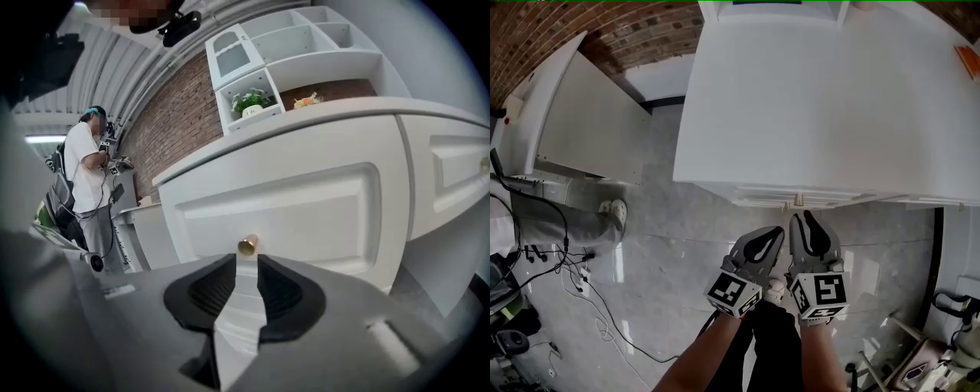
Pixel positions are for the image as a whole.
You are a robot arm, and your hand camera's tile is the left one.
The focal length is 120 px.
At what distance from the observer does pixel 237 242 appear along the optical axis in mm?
144

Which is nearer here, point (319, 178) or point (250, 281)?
point (319, 178)

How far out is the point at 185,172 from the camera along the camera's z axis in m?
0.166

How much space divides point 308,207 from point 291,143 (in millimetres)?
64

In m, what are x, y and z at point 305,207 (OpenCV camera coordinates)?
(0.058, 0.010, 0.106)

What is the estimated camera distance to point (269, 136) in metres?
0.110

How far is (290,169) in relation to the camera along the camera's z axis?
0.347ft

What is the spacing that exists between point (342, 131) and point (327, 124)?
0.052 feet

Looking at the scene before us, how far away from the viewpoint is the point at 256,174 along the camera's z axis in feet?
0.393

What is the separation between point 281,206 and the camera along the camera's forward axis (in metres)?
0.115

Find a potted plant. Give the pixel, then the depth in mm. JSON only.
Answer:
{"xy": [251, 102], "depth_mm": 482}

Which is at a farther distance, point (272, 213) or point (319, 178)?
point (272, 213)

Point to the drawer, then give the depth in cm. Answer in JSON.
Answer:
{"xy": [283, 215], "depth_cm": 11.6}

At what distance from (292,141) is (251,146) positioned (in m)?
0.042

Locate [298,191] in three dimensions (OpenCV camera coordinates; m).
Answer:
(0.051, -0.005, 0.107)

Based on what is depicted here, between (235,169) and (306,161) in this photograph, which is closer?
(306,161)

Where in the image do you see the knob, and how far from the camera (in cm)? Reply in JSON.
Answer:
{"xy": [247, 245], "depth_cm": 12.0}

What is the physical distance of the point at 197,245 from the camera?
180 millimetres

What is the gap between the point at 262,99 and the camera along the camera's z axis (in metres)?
0.477

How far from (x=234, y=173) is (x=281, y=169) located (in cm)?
5.3
